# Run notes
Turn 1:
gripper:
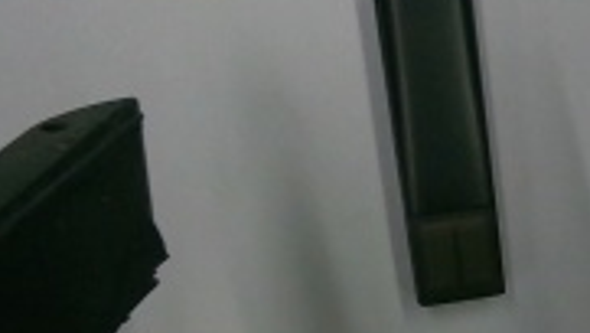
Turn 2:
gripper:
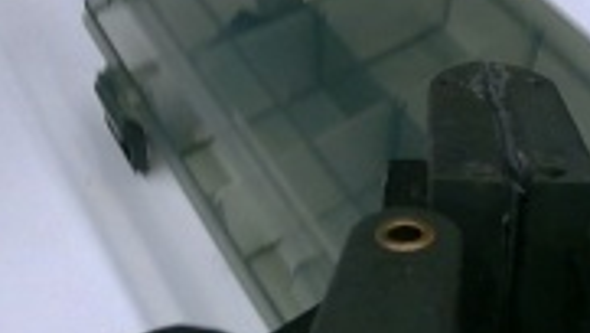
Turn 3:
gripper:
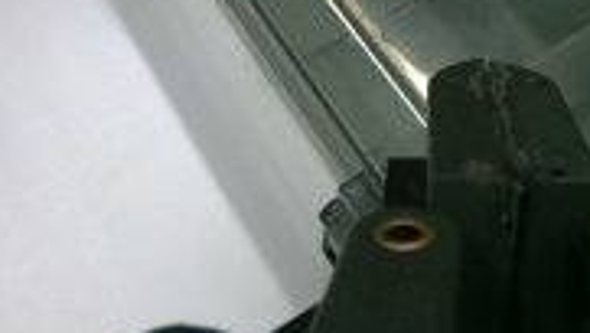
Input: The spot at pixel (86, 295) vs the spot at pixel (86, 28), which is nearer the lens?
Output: The spot at pixel (86, 295)
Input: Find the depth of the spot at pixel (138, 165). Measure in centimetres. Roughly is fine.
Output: 17 centimetres
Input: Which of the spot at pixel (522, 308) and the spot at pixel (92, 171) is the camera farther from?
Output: The spot at pixel (92, 171)
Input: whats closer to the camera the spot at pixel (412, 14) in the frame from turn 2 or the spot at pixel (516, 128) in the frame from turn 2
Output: The spot at pixel (516, 128) in the frame from turn 2
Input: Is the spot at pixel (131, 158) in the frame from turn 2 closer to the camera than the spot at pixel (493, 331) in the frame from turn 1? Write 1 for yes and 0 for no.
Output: 0
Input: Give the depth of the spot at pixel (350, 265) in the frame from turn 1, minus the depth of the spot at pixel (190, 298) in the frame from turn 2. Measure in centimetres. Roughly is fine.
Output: -10 centimetres
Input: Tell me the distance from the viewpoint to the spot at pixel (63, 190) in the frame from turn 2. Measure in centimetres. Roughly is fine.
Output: 26 centimetres
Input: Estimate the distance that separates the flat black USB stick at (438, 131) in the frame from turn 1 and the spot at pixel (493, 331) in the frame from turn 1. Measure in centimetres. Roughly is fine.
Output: 4 centimetres
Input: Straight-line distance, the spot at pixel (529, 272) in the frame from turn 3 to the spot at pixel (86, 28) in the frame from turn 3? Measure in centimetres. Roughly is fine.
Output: 14 centimetres
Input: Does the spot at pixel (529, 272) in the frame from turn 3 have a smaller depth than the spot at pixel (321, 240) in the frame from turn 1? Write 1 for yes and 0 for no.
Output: 1
